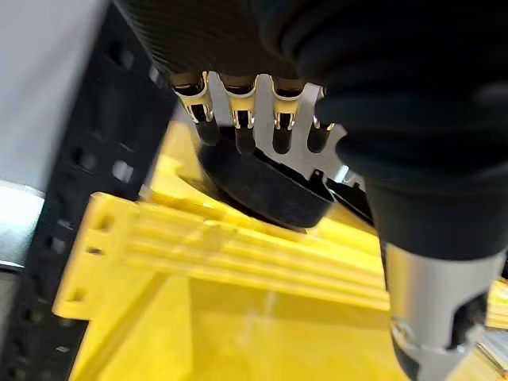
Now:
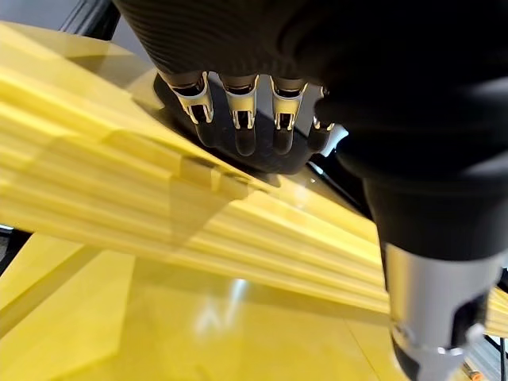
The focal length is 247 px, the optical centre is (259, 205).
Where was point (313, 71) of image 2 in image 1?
on the gripper
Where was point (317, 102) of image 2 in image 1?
on the gripper
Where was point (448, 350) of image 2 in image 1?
on the gripper
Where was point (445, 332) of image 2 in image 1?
on the gripper
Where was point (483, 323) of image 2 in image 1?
on the gripper
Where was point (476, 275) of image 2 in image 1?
on the gripper
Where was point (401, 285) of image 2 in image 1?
on the gripper
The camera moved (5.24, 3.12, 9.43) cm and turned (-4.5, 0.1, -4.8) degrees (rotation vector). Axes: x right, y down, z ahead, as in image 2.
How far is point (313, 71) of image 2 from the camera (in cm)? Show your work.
Same point in image 1: it moves with the camera, so can't triangulate
Depth ≈ 6.3 cm
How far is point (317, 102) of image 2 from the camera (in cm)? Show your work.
Same point in image 1: it moves with the camera, so can't triangulate
Depth ≈ 6.8 cm
